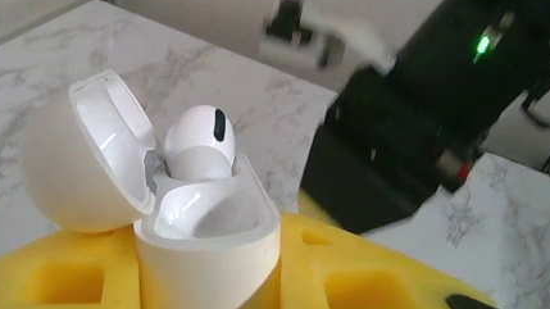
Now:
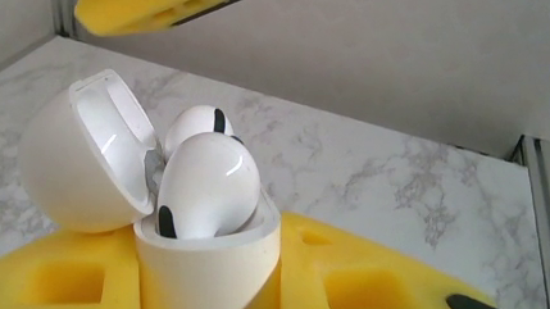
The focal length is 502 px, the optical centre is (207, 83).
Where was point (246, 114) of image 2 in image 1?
[277, 95]
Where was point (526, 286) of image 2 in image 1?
[546, 296]
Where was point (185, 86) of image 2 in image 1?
[217, 61]
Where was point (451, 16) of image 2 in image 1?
hidden
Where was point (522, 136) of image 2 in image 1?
out of view
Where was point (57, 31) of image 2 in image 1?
out of view
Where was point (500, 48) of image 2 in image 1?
hidden
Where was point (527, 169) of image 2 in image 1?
out of view
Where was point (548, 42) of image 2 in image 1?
out of view
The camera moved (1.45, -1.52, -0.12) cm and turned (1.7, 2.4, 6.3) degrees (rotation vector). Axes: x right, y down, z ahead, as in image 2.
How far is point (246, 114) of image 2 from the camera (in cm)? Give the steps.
Match in image 1: (277, 95)
Lens distortion: small
With the camera's turn undone = (277, 95) rotated by (-1.7, -2.4, -6.3) degrees = (257, 103)
Shift in x = 257 - 246 = 11 px
Pixels from centre = 257 - 207 = 50 px
Depth = (focal length * move right - pixels from centre * move ahead) / shift = (502 * 1.45 - 50 * (-0.12)) / 11 = (727.9 - (-6)) / 11 = 733.9 / 11 = 66.7 cm
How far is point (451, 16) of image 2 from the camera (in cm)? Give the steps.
Match in image 1: hidden, so can't triangulate
Estimated depth: about 62.8 cm
